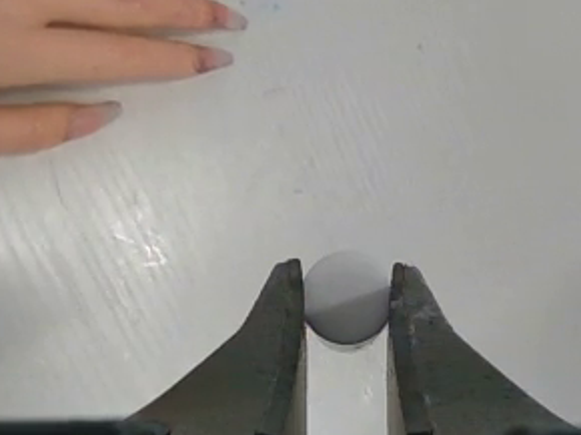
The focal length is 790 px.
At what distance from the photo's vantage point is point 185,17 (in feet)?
0.962

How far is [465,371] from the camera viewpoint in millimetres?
93

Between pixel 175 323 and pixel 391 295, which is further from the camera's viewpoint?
pixel 175 323

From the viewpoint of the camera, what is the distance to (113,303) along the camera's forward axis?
29.4 centimetres

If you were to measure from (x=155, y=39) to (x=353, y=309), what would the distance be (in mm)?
185

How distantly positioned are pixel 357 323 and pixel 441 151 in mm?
252

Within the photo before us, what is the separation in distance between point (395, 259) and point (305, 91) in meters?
0.086

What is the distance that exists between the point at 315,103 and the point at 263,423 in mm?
272

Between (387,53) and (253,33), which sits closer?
(253,33)

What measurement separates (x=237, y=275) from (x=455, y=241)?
0.376 ft

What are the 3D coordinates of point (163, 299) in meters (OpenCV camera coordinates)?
(-0.047, 0.031, 0.303)

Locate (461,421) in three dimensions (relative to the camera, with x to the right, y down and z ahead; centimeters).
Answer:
(1.7, 2.0, 7.7)

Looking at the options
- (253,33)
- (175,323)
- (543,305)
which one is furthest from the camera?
(543,305)

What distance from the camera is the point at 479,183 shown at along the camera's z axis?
382 millimetres

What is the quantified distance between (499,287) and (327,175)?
0.111 m

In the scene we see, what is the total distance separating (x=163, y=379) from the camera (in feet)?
0.987

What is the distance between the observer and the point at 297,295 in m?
0.125

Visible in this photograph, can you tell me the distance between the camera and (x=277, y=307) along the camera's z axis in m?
0.120

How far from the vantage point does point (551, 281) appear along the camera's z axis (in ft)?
1.315

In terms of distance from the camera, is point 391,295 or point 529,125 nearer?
point 391,295

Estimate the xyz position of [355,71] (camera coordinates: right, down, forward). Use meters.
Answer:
(0.030, -0.066, 0.351)

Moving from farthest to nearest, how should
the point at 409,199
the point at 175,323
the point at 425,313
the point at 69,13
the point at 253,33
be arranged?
the point at 409,199 → the point at 253,33 → the point at 175,323 → the point at 69,13 → the point at 425,313

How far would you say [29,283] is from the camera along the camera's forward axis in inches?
11.04
